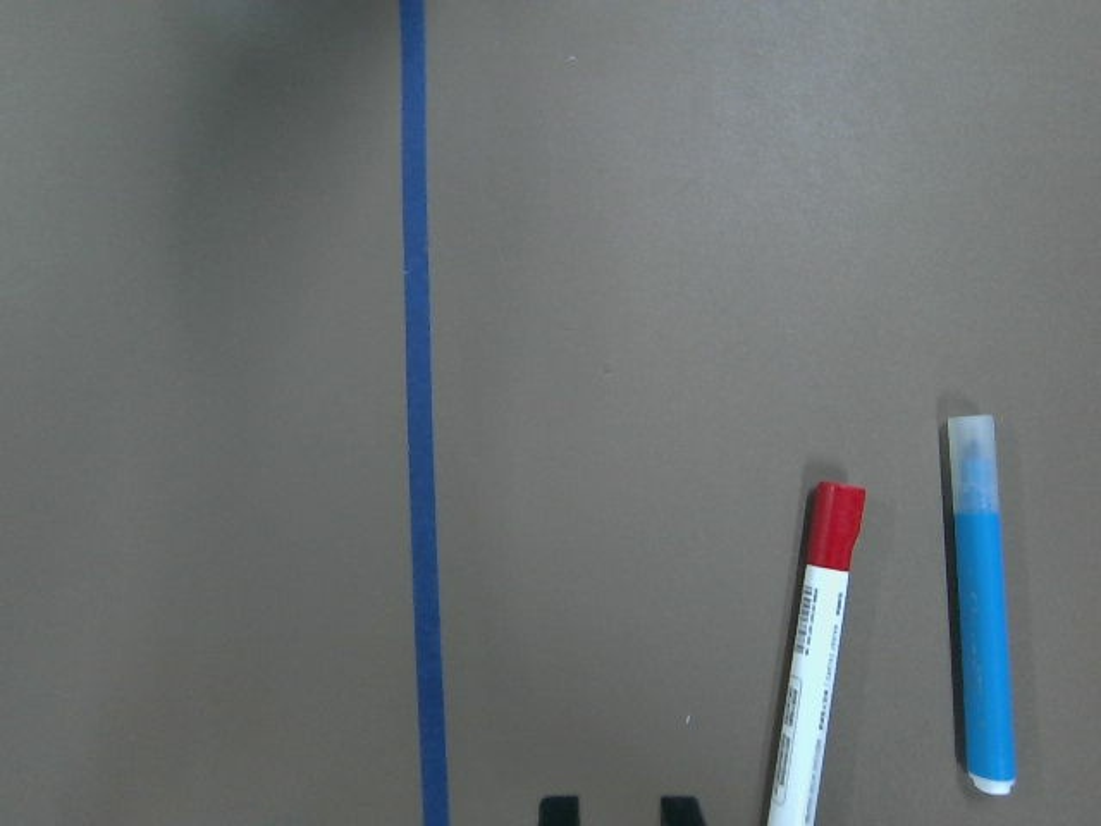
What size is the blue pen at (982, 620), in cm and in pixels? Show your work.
True size ≈ 13.2 cm
Edge pixels: (971, 417), (993, 793)
Size in pixels = sqrt((993 - 971)^2 + (793 - 417)^2) = 377 px
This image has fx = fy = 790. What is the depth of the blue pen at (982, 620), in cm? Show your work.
Depth = focal length * true size / size in pixels = 790 * 13.2 / 377 = 27.7 cm
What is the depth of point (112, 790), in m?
0.308
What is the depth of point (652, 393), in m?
0.307
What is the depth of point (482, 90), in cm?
32.2
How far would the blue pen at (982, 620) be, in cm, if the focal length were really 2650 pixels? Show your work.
Depth = focal length * true size / size in pixels = 2650 * 13.2 / 377 = 92.8 cm
